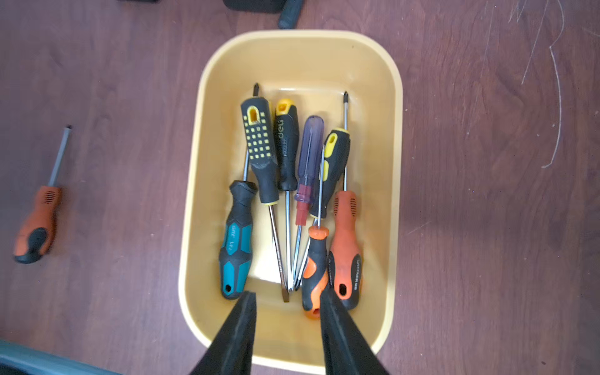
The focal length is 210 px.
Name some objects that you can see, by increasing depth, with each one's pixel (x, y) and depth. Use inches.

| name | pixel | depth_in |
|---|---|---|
| black plastic object | [256, 112] | 7.3 |
| orange black screwdriver | [345, 258] | 7.4 |
| orange black screwdriver | [315, 279] | 7.6 |
| black plastic object | [235, 254] | 7.7 |
| black plastic object | [337, 145] | 7.8 |
| black plastic object | [286, 129] | 8.1 |
| yellow plastic bin | [313, 69] | 8.2 |
| purple transparent screwdriver | [312, 139] | 8.3 |
| black plastic object | [289, 17] | 9.3 |

